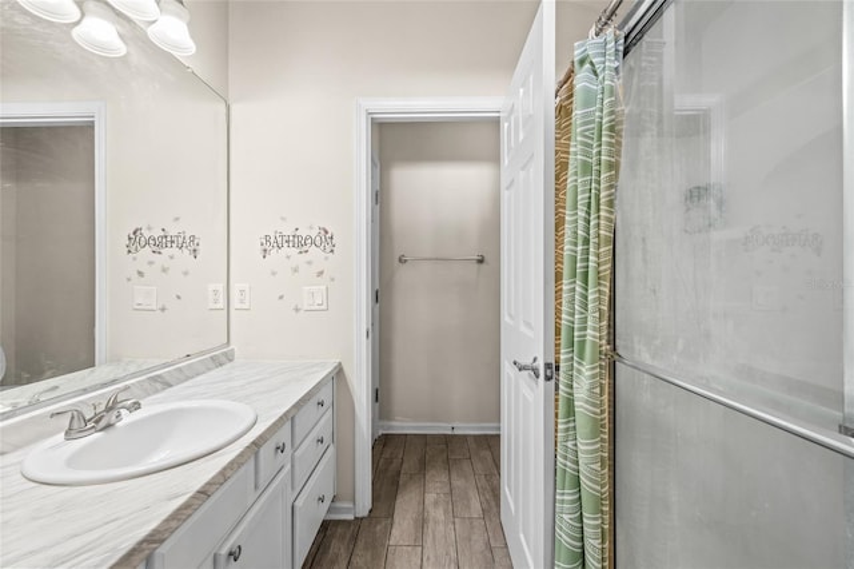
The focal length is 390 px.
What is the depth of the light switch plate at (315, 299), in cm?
198.2
